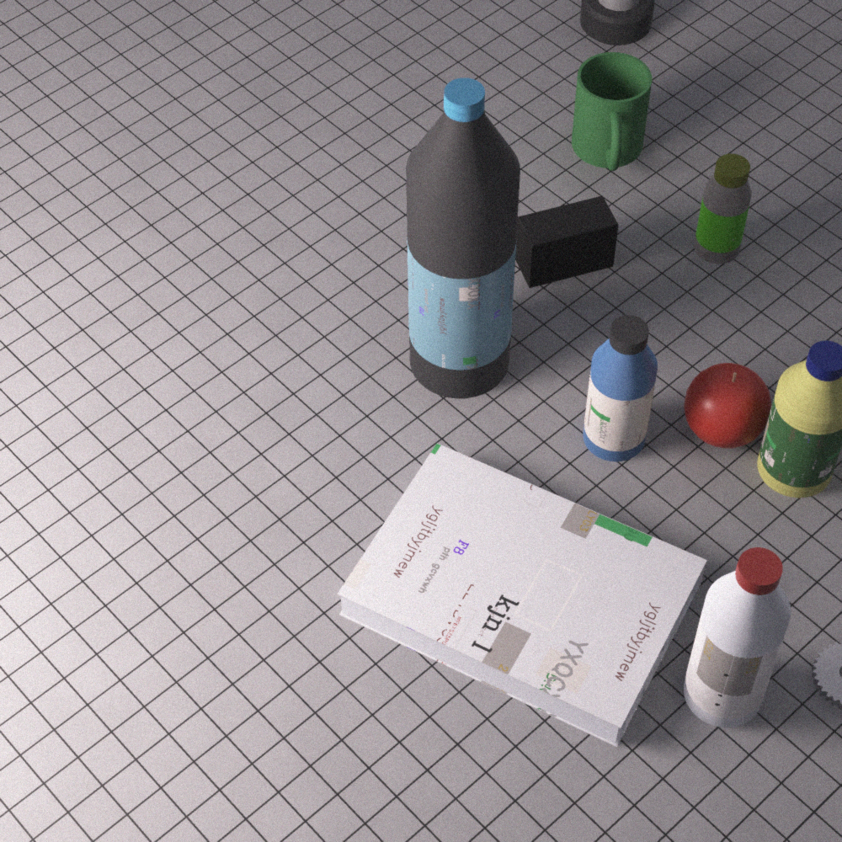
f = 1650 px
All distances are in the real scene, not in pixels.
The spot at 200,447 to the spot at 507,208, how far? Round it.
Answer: 1 foot
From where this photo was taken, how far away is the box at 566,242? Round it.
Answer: 5 feet
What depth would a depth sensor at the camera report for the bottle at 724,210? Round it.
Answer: 5 feet
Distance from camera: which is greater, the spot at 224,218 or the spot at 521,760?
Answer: the spot at 224,218
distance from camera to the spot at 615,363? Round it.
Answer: 4 feet
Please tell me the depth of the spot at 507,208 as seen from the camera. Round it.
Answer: 4 feet
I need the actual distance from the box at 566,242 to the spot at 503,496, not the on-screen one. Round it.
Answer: 1 foot
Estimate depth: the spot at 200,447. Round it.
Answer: 5 feet
